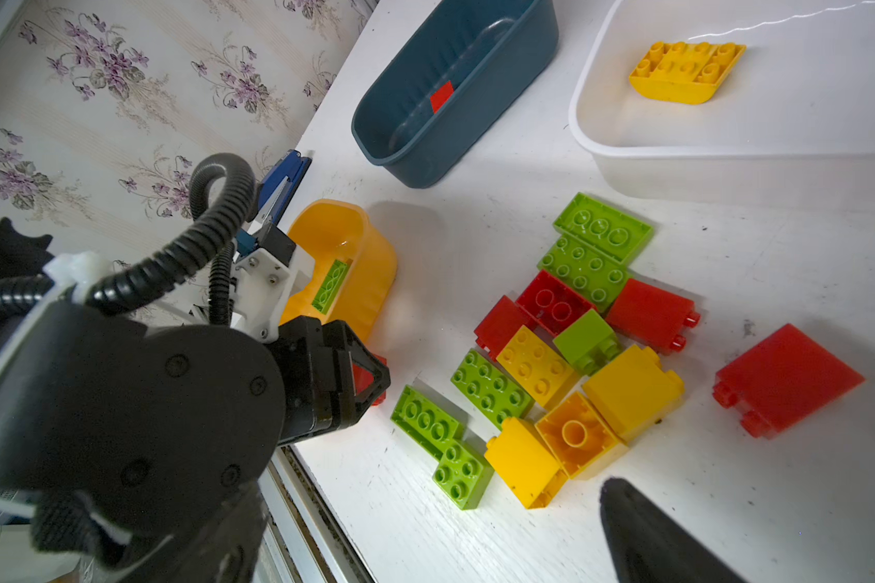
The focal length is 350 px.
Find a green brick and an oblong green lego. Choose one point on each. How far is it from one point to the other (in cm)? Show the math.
Green brick: pixel (489, 388), depth ≈ 26.4 cm
Oblong green lego: pixel (423, 421), depth ≈ 28.9 cm
Gap in the image plane ≈ 5.9 cm
Depth gap = 28.9 - 26.4 = 2.5 cm
Straight-line distance = √(gap in the image plane² + depth gap²) = √(5.9² + 2.5²) = 6.4 cm
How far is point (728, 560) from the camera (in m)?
0.169
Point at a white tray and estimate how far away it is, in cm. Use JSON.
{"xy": [788, 109], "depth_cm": 22.2}
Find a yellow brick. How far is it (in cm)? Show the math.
Position in the image: (520, 457)
Edges: (503, 480), (546, 445)
Span in the image = √((546 - 503)² + (480 - 445)²) = 55 px
Physical span ≈ 3.3 cm
Distance = focal length · physical span / span in the image = 350 · 3.3 / 55 = 21.0 cm
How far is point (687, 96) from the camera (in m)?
0.256
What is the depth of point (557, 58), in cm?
36.4
